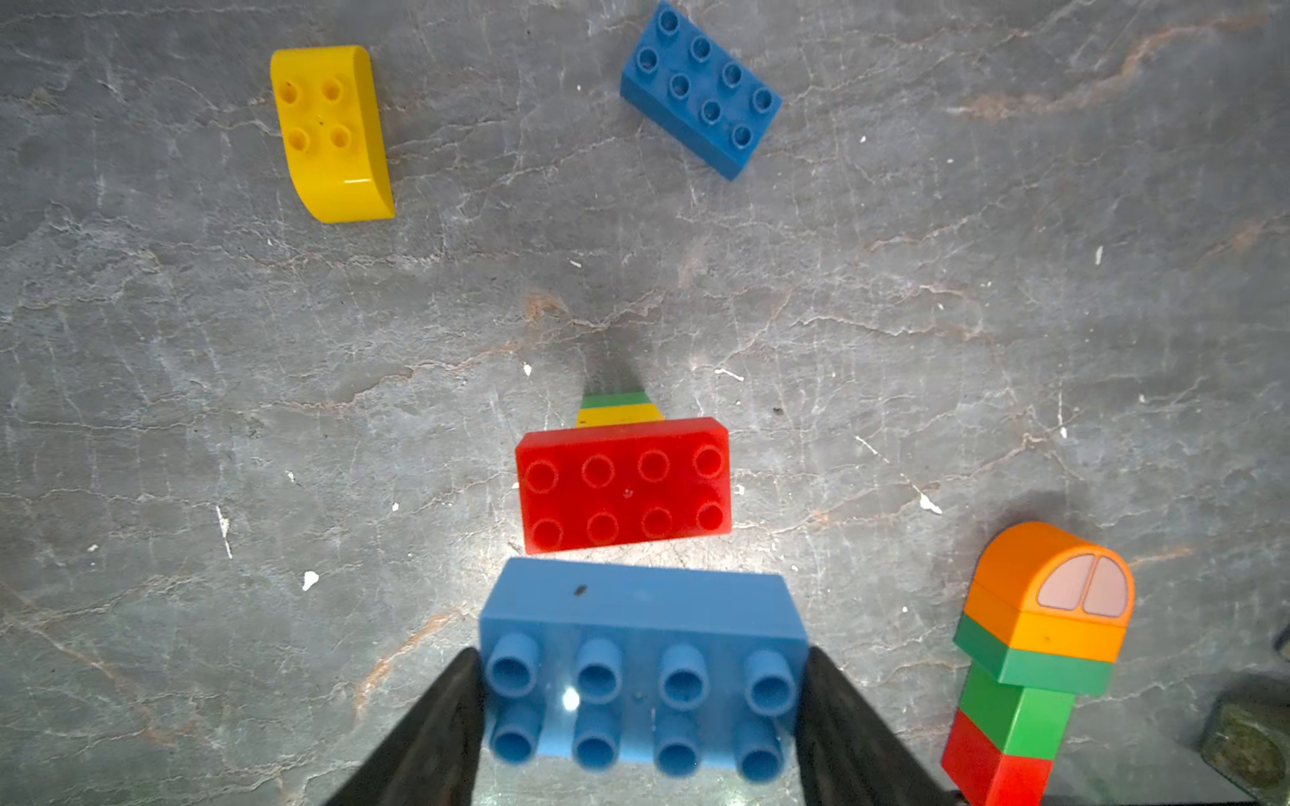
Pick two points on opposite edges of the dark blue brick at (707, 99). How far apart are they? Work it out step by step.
Real size ≈ 6.3 cm
Edge pixels: (637, 43), (760, 141)
Size in pixels = sqrt((760 - 637)^2 + (141 - 43)^2) = 157 px
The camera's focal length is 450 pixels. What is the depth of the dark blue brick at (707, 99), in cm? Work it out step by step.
Depth = focal length * real size / size in pixels = 450 * 6.3 / 157 = 18.1 cm
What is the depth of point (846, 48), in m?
0.211
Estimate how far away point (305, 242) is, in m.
0.203
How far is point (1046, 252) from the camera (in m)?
0.235
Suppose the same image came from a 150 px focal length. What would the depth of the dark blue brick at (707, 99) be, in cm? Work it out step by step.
Depth = focal length * real size / size in pixels = 150 * 6.3 / 157 = 6.0 cm
